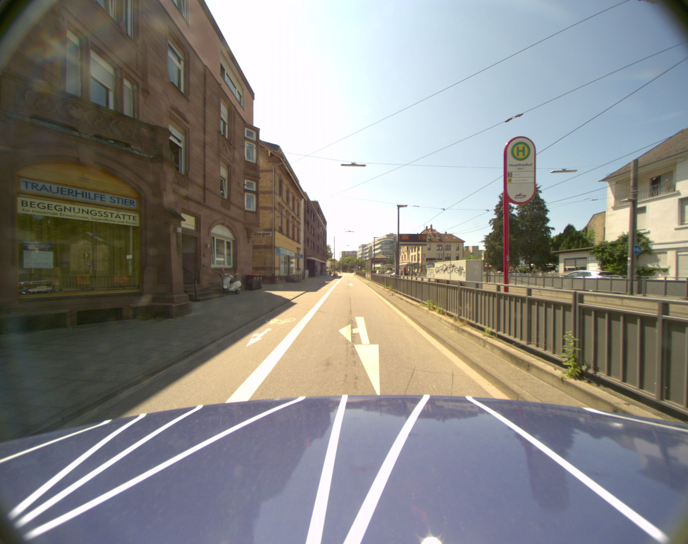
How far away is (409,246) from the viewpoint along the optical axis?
13.5 metres

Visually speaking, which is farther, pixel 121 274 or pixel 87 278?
pixel 121 274

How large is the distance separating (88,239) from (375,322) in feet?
27.0

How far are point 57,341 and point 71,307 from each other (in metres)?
1.18

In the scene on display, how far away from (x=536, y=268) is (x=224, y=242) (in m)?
47.7

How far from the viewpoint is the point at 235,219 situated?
49.2 ft

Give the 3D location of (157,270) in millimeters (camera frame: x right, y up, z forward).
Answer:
(-5398, 110, 6943)

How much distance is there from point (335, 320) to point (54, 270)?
7.32 meters

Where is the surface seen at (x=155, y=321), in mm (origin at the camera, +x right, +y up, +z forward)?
(-5276, -1293, 6734)

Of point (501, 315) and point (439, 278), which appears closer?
point (501, 315)

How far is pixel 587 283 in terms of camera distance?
13848 millimetres

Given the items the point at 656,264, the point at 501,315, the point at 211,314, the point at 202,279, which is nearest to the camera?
the point at 501,315

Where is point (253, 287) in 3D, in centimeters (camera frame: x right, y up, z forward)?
(-617, -82, 1616)

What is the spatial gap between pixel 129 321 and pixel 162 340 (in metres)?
1.91

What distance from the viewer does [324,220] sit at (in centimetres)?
7086

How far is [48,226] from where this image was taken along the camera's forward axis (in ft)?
19.3

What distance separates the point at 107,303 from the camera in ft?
20.8

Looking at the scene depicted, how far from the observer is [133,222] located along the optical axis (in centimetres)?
684

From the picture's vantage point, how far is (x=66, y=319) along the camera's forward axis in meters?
5.60

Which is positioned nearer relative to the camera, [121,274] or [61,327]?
[61,327]

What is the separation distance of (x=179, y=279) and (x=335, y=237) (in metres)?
63.9

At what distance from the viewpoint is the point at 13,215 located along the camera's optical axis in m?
5.23

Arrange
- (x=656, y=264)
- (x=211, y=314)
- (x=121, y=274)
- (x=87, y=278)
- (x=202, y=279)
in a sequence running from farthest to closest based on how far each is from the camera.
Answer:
(x=656, y=264), (x=202, y=279), (x=211, y=314), (x=121, y=274), (x=87, y=278)
